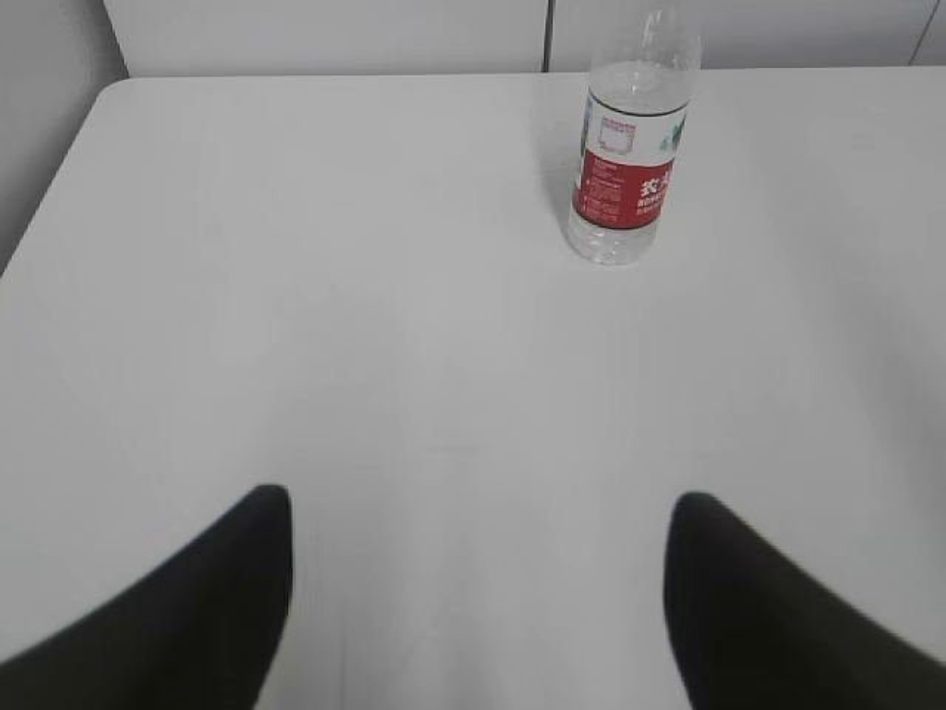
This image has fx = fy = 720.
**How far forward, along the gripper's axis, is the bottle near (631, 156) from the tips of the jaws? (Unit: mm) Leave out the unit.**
352

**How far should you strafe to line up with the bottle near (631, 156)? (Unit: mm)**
right by 91

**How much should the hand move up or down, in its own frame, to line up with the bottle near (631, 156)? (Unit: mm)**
up by 16

